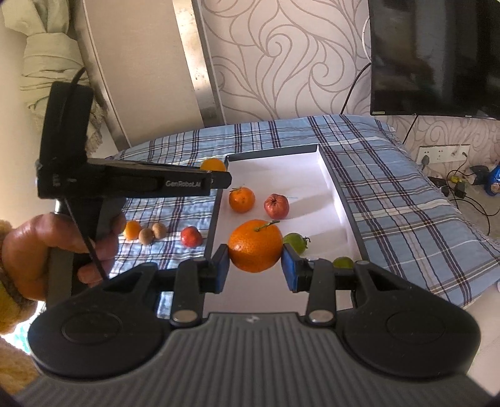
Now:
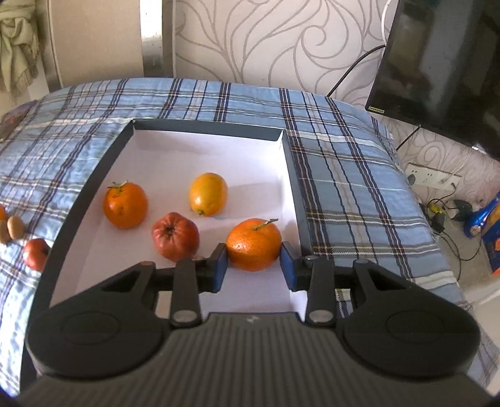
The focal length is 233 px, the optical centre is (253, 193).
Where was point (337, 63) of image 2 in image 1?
[342, 86]
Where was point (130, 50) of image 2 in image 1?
[189, 107]
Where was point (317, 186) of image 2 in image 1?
[346, 170]
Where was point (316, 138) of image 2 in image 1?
[340, 144]
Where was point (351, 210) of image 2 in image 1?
[369, 178]
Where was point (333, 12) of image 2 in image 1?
[328, 48]
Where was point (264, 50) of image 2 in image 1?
[288, 90]
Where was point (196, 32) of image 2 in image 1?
[235, 86]
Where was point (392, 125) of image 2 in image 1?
[396, 120]
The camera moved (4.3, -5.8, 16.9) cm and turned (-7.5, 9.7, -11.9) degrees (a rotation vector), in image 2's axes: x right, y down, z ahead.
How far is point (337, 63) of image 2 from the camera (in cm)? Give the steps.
In image 1: (342, 86)
Lens distortion: too large to triangulate
Depth by eye ≈ 45.1 cm
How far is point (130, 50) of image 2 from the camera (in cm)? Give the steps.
In image 1: (189, 107)
Lens distortion: too large to triangulate
Depth by eye ≈ 38.2 cm
